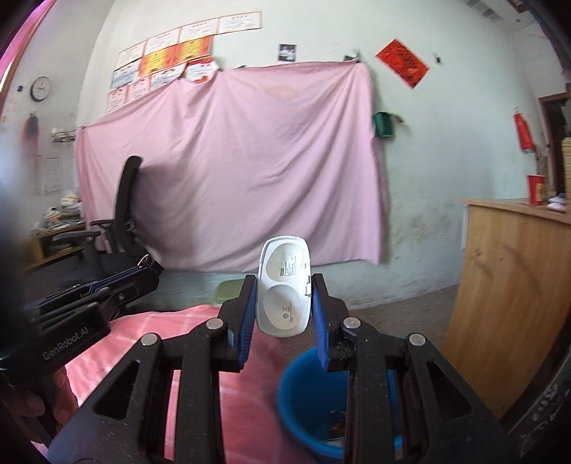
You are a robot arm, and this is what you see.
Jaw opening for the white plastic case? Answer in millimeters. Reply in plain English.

The breadth of the white plastic case is about 26 millimetres.

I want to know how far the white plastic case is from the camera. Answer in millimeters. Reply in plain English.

In this image, the depth of the white plastic case is roughly 100 millimetres.

